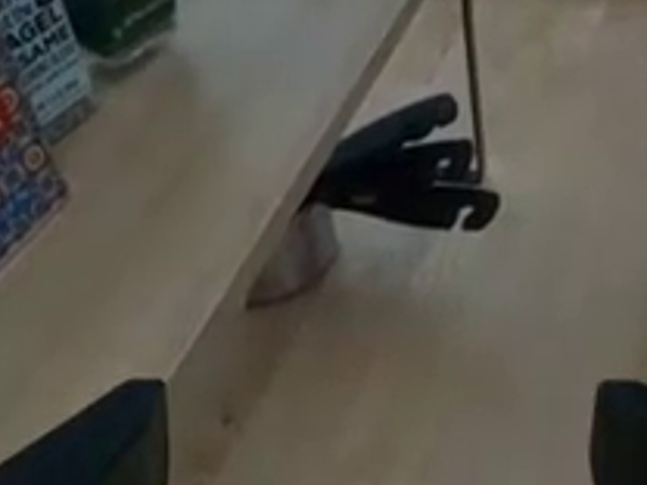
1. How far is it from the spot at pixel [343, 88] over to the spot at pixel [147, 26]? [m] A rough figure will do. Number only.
0.09
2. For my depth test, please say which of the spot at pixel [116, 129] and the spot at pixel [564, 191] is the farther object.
spot at pixel [564, 191]
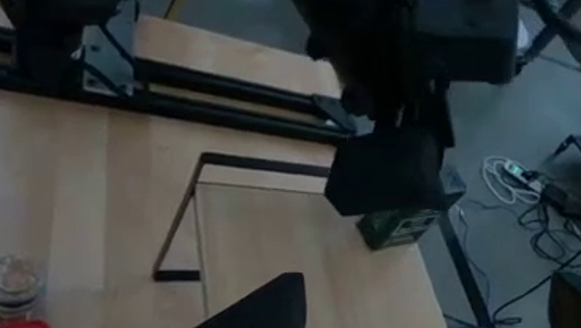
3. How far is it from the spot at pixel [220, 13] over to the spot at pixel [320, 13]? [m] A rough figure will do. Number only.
2.09
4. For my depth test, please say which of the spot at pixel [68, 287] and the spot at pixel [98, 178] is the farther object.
spot at pixel [98, 178]
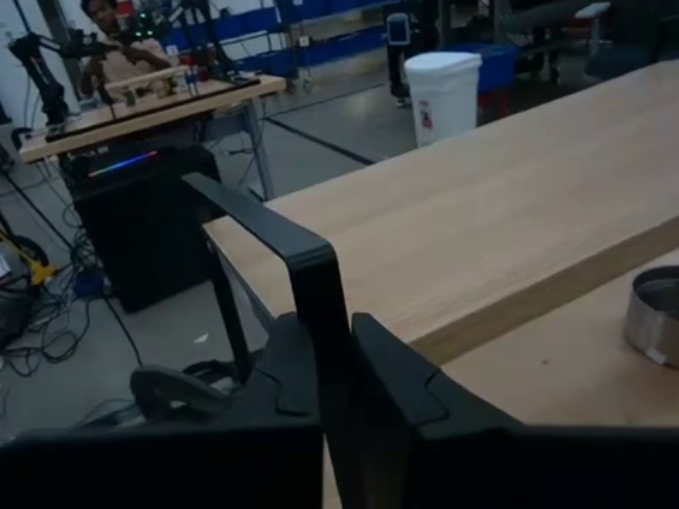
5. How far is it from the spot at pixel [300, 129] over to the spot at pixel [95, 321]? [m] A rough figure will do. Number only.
2.75
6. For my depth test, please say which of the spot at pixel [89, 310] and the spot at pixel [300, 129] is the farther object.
spot at pixel [300, 129]
